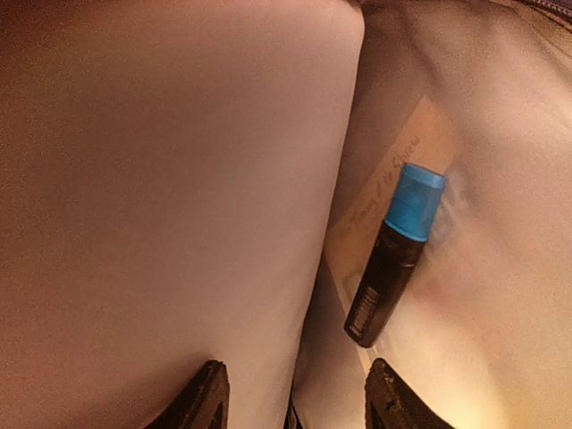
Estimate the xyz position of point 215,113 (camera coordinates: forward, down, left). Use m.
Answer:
(0.076, -0.026, 0.020)

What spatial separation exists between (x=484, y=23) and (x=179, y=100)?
0.14m

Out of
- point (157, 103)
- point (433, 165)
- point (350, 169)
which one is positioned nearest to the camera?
point (157, 103)

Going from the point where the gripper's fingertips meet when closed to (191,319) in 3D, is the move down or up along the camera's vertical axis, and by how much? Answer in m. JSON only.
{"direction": "up", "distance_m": 0.022}

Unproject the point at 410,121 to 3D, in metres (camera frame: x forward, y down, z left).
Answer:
(0.142, -0.046, -0.061)

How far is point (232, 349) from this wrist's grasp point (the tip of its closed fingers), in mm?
31

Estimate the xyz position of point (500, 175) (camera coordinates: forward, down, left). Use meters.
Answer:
(0.104, -0.015, -0.087)

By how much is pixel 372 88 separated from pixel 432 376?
6.20 inches

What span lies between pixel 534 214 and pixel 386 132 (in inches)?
3.49

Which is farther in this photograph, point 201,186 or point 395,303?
point 395,303

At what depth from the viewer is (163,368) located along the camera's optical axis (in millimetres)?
78

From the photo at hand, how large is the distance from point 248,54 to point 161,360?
0.09m

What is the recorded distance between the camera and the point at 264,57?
0.08 m

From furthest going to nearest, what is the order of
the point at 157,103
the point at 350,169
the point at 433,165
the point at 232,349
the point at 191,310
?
the point at 350,169 > the point at 433,165 > the point at 232,349 > the point at 191,310 > the point at 157,103

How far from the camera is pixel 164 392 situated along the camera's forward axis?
0.08 metres

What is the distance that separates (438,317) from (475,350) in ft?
0.08

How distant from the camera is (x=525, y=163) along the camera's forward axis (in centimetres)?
9.5

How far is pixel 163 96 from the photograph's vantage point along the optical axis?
0.06 m

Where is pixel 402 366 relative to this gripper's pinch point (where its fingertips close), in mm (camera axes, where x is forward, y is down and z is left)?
(44, 25, -57)

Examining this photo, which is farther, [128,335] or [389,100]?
[389,100]

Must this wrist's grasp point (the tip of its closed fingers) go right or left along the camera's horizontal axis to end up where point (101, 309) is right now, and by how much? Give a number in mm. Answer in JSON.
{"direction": "left", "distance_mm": 45}

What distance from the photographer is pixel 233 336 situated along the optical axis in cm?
10.9

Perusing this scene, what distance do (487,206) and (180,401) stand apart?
131 mm

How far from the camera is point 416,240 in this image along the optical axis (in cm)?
13.4

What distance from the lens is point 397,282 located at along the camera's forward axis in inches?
5.58

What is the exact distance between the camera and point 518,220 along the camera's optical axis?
9.7cm

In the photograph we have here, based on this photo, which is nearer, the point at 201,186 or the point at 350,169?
the point at 201,186
